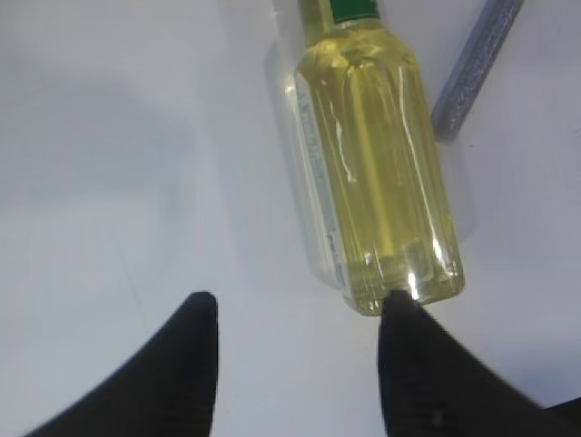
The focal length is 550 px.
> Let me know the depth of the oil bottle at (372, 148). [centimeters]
It's about 26.7 centimeters away.
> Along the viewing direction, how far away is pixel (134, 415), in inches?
About 3.0 inches from the camera.
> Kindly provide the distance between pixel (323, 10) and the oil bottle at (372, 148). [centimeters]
7.5 centimeters or so.
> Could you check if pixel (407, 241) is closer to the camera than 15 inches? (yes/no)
Yes
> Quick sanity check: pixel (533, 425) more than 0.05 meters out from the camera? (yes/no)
Yes
